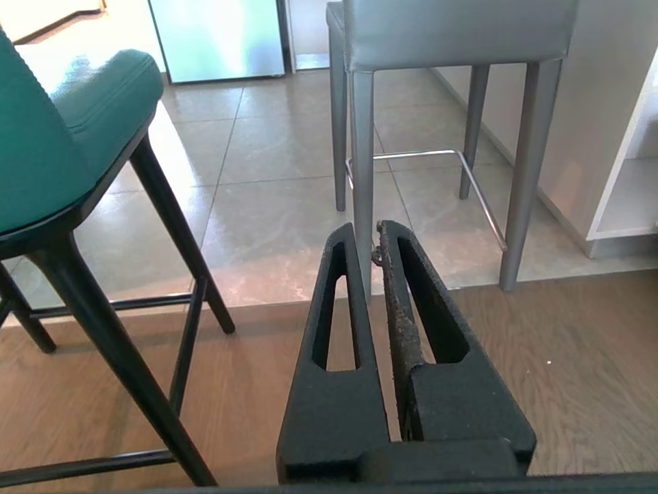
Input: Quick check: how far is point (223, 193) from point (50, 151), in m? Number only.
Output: 1.16
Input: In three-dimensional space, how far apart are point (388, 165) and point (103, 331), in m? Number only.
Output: 1.27
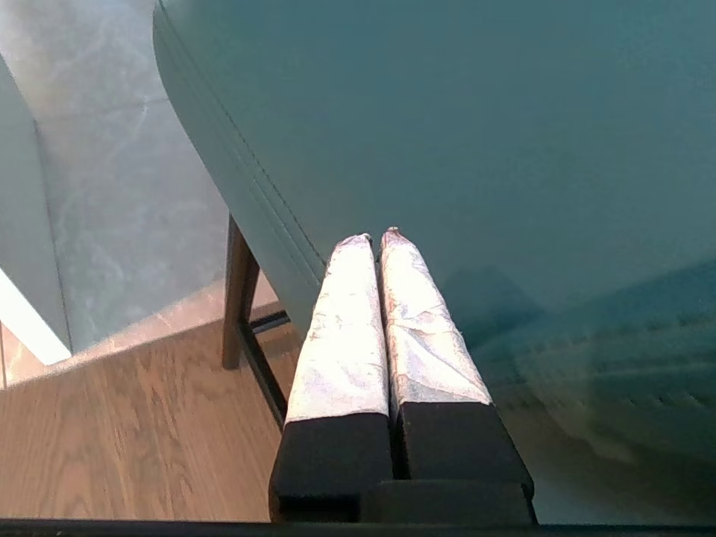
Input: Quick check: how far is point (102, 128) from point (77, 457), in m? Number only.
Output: 0.74
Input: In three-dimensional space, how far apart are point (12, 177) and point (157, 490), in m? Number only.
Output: 0.54
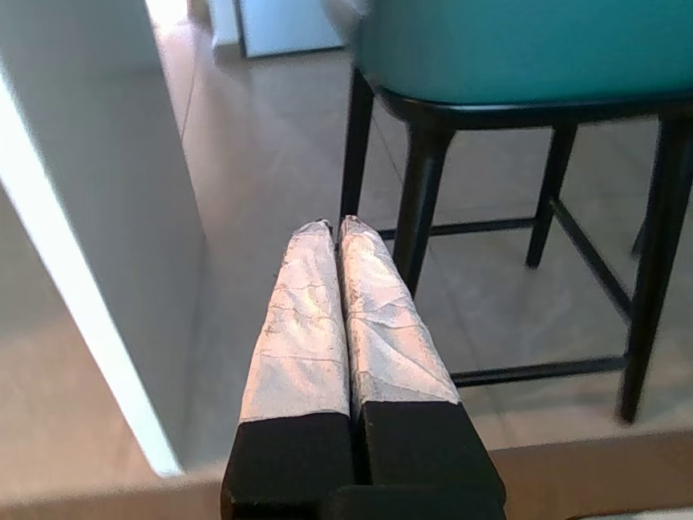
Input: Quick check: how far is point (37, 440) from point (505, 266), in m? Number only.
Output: 0.97
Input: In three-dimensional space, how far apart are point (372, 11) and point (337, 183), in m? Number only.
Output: 0.96
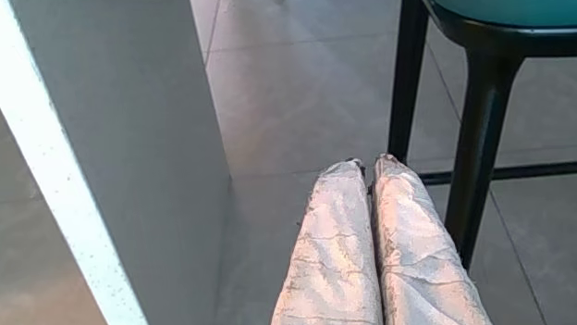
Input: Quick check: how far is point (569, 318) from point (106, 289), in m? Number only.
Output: 0.69
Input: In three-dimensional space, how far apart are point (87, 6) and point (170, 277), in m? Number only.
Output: 0.33
